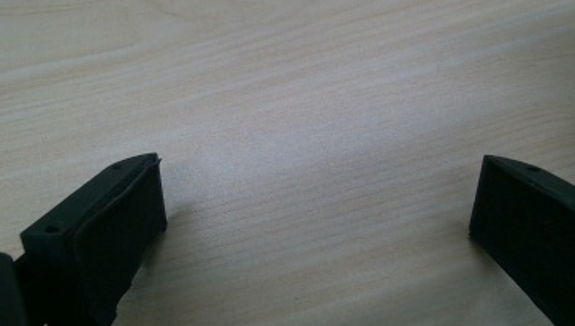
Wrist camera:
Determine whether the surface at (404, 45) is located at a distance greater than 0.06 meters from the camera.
yes
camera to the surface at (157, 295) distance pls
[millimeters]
94 millimeters
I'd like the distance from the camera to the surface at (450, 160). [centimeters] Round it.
11 centimeters
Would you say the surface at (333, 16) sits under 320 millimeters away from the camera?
yes
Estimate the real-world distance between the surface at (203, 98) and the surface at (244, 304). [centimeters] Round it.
7 centimeters
